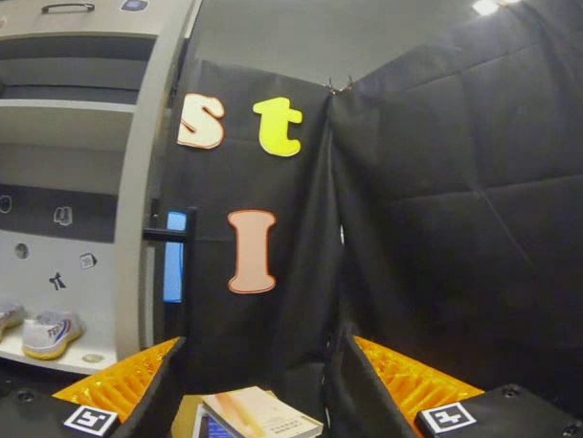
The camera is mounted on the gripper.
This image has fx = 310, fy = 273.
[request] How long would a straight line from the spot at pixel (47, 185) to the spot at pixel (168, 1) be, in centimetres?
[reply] 51.0 centimetres
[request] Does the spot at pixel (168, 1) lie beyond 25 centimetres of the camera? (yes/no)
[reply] yes
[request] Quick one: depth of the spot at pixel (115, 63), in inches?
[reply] 17.8 inches
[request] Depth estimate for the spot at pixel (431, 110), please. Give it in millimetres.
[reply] 728 millimetres
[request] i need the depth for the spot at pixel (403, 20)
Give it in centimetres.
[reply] 115.1 centimetres
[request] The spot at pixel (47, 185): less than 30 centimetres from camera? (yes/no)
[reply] no
